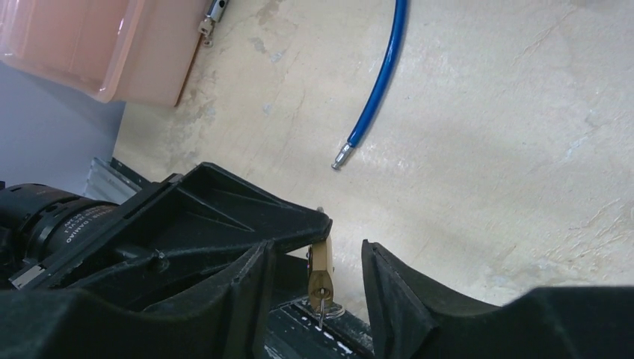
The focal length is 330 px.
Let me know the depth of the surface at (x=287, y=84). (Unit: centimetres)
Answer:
around 42 cm
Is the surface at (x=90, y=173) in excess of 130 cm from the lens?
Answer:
no
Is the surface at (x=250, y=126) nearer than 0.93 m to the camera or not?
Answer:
yes
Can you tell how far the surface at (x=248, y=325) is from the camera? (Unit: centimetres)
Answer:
around 9 cm
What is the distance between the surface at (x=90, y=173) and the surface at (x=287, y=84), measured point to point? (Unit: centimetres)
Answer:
around 49 cm
